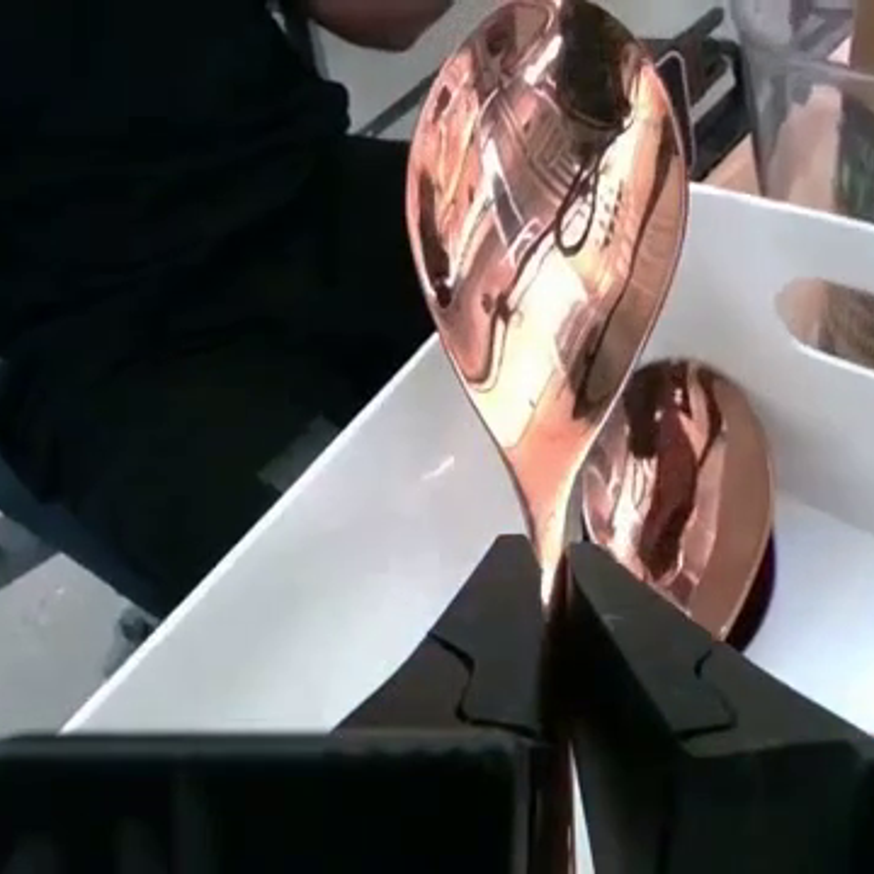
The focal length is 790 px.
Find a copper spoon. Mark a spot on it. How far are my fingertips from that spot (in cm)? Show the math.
Where the fingertips would meet: at (555, 576), depth ≈ 10.9 cm
Copper spoon: at (545, 159), depth ≈ 11.2 cm
Forward = object depth - fingertip depth = 11.2 - 10.9 = 0.3 cm
Right of the fingertips ≈ -0.1 cm
Down from the fingertips ≈ -5.8 cm
Distance = √(forward² + right² + down²) = √(0.3² + (-0.1)² + (-5.8)²) = 5.8 cm
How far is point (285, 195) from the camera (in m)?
0.616
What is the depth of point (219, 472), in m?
0.572
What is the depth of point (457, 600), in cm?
8.4
